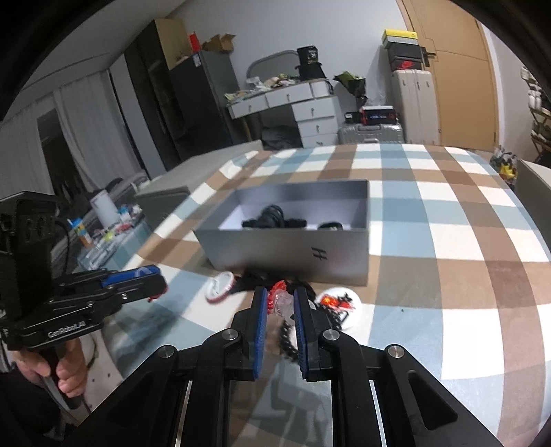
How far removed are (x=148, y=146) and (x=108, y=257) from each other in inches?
97.60

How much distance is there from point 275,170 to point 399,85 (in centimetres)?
137.1

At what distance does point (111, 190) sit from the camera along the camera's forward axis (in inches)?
57.76

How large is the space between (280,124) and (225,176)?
71.55 inches

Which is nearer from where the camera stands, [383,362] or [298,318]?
[383,362]

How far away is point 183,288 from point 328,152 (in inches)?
18.86

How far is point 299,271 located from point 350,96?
79.55 inches

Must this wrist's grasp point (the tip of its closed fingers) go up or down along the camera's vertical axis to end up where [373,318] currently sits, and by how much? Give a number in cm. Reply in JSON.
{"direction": "down", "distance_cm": 2.9}

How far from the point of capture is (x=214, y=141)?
195.3 centimetres

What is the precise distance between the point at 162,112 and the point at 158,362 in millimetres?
2841

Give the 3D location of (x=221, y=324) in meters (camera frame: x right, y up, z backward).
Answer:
(-0.058, -0.084, -0.191)

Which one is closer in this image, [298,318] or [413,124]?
[298,318]

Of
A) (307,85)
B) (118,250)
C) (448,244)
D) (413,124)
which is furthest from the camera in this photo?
(307,85)

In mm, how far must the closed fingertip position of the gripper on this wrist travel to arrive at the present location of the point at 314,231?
60

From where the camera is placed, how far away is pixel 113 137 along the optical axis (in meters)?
2.159

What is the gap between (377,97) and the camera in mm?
1290

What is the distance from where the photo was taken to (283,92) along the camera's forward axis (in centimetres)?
142.7

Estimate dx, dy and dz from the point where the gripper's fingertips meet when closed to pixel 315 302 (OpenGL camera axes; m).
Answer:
(0.029, -0.019, -0.046)

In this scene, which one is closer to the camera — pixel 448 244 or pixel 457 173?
pixel 448 244

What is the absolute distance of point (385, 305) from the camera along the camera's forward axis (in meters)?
0.160

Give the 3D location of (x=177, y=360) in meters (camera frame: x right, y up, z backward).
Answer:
(-0.039, -0.046, -0.063)

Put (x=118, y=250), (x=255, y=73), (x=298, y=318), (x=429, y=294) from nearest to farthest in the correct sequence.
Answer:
(x=298, y=318) < (x=429, y=294) < (x=118, y=250) < (x=255, y=73)

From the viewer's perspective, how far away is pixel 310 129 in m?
1.600

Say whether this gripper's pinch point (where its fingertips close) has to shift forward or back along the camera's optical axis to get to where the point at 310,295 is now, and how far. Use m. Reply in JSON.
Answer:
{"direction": "forward", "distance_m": 0.053}

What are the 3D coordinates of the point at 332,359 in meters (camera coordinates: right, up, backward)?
(0.019, -0.045, -0.068)

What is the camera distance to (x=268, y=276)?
0.216 m

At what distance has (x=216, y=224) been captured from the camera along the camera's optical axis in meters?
0.258
